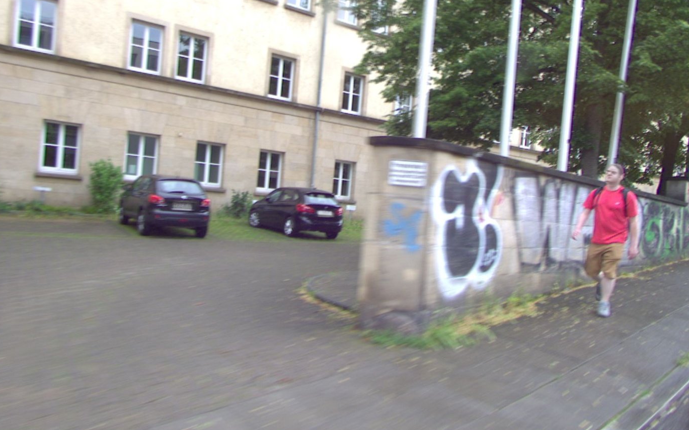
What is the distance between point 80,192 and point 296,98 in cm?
918

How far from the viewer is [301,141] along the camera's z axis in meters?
21.2

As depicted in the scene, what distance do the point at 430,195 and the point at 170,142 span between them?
15.2m

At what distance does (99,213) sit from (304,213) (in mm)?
6834

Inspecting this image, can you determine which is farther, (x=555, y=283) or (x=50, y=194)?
(x=50, y=194)

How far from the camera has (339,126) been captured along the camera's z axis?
22.2 m

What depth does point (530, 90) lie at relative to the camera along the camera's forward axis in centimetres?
1149

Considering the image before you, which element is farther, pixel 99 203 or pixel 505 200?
pixel 99 203

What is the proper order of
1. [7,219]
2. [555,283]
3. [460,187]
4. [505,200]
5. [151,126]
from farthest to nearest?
1. [151,126]
2. [7,219]
3. [555,283]
4. [505,200]
5. [460,187]

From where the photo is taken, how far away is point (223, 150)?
19569 mm

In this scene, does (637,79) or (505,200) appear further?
(637,79)

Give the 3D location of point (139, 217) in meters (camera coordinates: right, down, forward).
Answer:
(-5.43, 0.07, 12.92)

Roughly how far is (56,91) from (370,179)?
15069 millimetres

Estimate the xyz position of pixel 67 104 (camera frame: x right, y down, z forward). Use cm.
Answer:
(-932, -357, 1610)

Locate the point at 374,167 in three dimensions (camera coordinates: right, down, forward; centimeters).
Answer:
(30, -47, 514)

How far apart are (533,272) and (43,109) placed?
52.0ft

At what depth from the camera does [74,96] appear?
16.2m

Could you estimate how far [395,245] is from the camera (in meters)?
4.98

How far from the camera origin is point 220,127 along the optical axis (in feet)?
62.8

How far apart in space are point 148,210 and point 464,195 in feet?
30.9

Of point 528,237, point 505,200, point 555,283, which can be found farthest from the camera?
point 555,283

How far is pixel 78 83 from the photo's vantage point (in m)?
16.2

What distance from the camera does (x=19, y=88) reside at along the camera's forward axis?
15301mm
